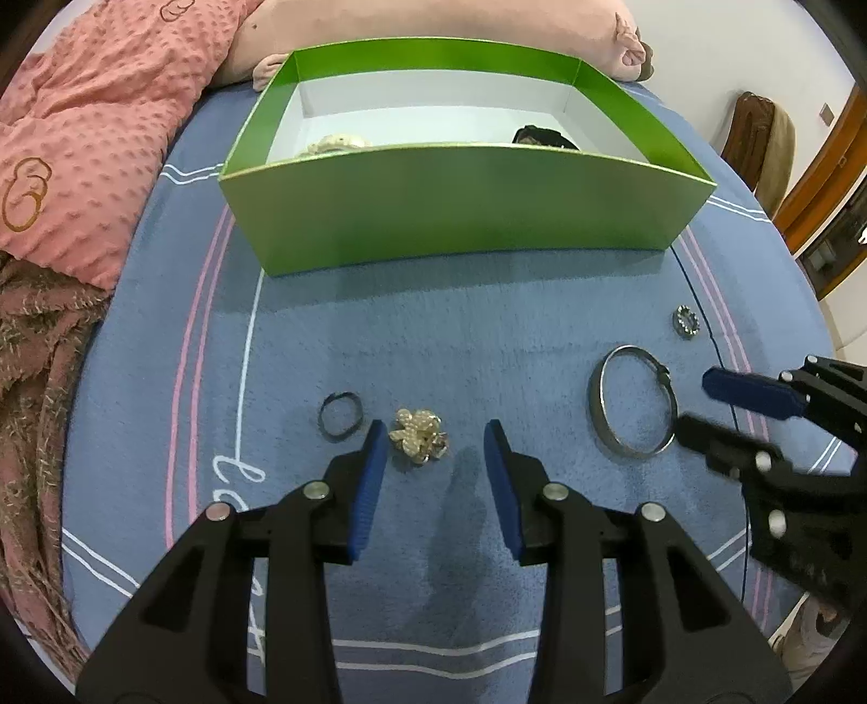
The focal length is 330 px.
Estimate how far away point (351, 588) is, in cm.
10.8
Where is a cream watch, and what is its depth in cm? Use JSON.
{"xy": [336, 144], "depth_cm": 15.9}
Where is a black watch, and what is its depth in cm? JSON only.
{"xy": [542, 135], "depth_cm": 21.2}
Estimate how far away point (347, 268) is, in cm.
17.2
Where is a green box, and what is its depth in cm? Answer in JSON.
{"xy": [465, 206], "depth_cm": 14.5}
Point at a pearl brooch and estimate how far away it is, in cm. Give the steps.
Location: (417, 433)
Endpoints: (407, 409), (428, 461)
Size in the image = sqrt((428 - 407)^2 + (461 - 409)^2) = 56 px
Physical size: about 2.4 cm
Distance from the camera = focal length * physical size / size in the image = 330 * 2.4 / 56 = 14.1 cm
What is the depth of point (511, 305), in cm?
16.9
